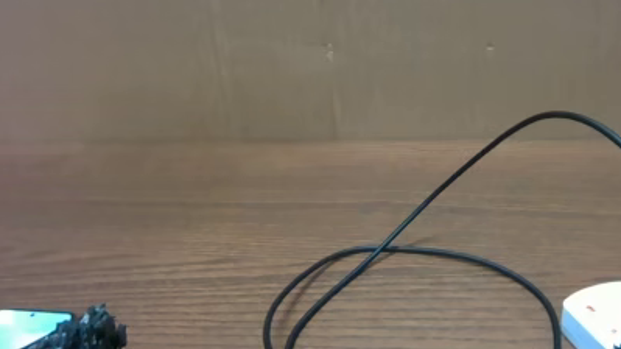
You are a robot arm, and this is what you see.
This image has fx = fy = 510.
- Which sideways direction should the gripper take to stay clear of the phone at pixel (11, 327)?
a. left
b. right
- b
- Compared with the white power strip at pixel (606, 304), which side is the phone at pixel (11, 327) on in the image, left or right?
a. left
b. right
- a
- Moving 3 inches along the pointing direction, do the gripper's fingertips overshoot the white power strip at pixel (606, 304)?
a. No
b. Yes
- a
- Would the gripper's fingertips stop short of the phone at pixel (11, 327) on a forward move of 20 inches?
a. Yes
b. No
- b
